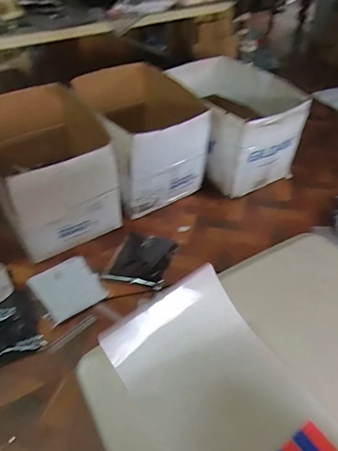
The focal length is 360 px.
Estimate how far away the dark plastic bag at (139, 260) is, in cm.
148.9
